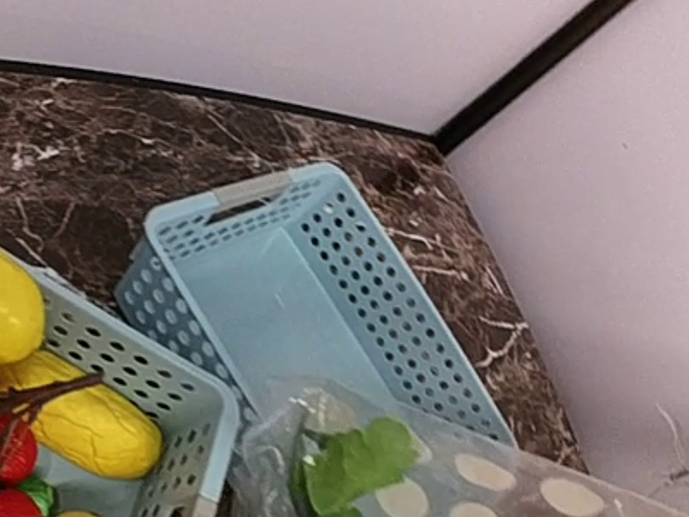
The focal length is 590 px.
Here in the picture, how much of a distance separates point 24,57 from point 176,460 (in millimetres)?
376

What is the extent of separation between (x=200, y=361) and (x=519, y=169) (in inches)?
25.94

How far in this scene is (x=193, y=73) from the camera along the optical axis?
0.568m

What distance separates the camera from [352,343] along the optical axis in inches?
20.20

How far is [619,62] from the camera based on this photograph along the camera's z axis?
74.7 cm

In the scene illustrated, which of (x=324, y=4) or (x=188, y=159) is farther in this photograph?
(x=324, y=4)

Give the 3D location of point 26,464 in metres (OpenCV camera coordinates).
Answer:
(-0.152, 0.100, 0.244)

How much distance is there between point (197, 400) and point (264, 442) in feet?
0.143

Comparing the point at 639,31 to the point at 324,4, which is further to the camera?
the point at 639,31

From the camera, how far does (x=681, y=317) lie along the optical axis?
2.284ft

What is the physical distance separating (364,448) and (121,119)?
35.5 cm

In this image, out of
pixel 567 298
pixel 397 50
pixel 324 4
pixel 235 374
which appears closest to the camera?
pixel 235 374

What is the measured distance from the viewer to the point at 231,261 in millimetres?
468

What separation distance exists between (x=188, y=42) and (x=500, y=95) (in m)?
0.501

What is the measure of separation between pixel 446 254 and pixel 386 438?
18.56 inches

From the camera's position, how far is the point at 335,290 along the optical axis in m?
0.518

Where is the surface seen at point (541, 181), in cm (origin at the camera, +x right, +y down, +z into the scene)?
(29.2, -11.2, 83.7)

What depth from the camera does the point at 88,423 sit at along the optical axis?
276 millimetres

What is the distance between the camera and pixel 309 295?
0.508 metres

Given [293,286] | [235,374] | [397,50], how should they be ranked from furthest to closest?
[397,50] > [293,286] > [235,374]

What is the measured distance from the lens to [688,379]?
2.250 feet

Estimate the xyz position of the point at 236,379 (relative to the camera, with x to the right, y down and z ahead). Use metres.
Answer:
(-0.058, 0.066, 0.315)

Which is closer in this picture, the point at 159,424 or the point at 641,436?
the point at 159,424
